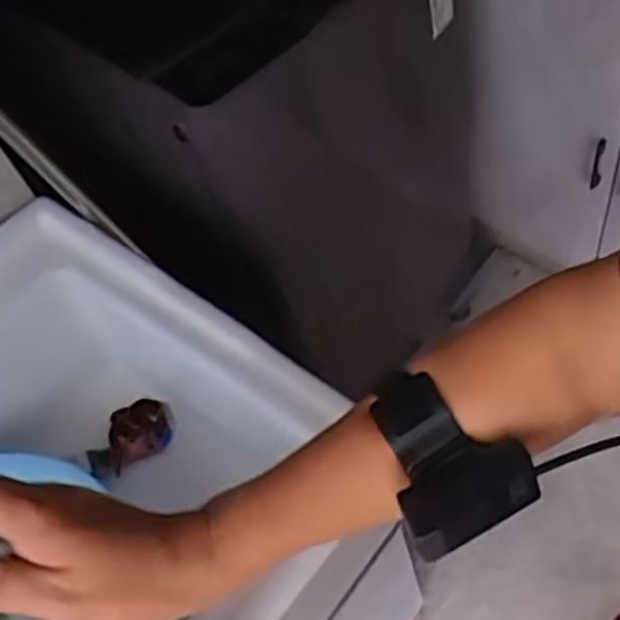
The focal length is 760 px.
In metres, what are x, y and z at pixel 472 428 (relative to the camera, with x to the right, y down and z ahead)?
(0.087, 0.063, 0.401)

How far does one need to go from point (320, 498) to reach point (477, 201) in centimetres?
124.4

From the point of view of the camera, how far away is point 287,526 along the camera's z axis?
39.7 cm

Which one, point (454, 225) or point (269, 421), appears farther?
point (454, 225)

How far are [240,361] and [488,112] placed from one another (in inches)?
30.95

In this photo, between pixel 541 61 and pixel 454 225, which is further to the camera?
pixel 454 225

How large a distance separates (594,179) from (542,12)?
367 millimetres

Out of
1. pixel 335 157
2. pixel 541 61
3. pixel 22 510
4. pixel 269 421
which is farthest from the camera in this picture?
pixel 335 157

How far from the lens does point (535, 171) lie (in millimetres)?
1385

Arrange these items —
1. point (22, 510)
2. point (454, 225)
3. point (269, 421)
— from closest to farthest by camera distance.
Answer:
point (22, 510), point (269, 421), point (454, 225)

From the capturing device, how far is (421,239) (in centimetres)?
161.4

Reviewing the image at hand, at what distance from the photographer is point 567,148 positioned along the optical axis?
1303 mm

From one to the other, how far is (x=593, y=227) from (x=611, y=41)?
445mm

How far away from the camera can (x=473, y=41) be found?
1.196 meters

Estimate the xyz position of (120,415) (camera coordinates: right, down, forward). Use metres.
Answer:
(-0.210, 0.119, 0.954)

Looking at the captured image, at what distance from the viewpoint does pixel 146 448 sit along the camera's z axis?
923 mm

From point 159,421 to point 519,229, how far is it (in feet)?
2.985

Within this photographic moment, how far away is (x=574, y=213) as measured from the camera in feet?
4.682

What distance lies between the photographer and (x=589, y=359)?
39.1 cm

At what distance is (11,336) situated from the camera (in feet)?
2.976

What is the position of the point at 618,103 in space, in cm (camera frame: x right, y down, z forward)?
(51.4, -34.5, 118.1)

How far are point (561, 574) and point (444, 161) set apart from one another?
2.575 feet

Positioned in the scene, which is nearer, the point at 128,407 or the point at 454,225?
the point at 128,407
